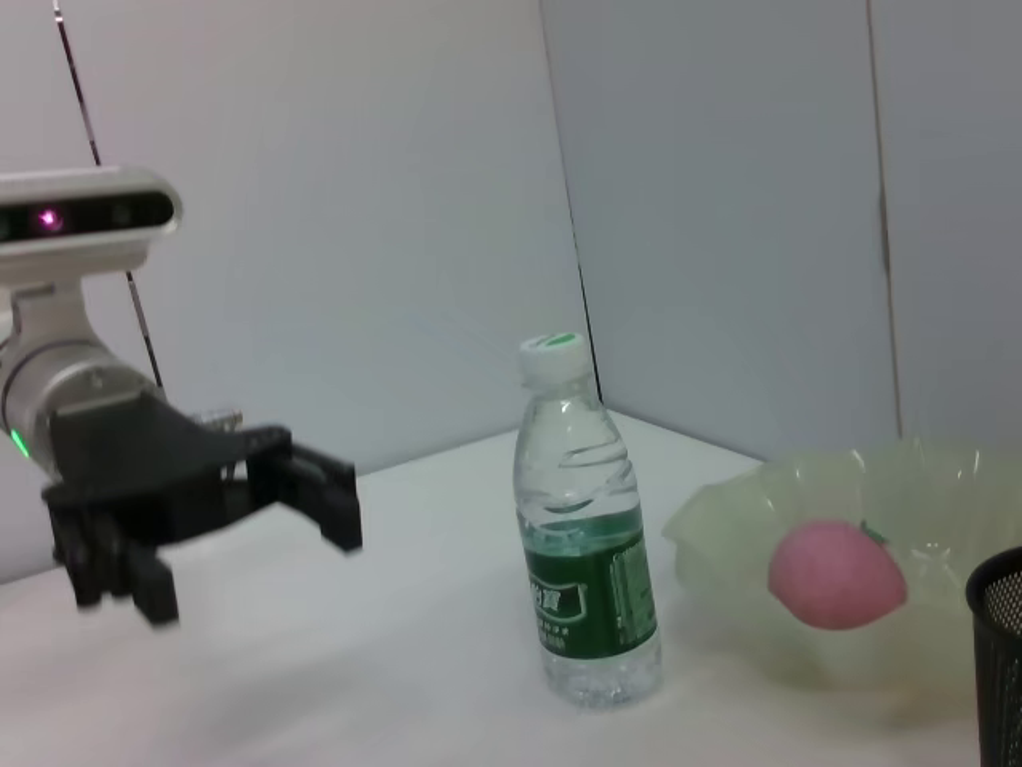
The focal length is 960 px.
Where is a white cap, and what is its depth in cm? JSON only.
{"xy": [551, 360], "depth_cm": 43.7}
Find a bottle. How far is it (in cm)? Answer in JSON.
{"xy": [577, 491], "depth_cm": 44.4}
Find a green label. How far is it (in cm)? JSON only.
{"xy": [594, 598], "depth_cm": 45.1}
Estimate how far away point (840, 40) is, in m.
0.582
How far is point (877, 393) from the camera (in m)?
0.629
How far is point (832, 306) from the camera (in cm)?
64.6
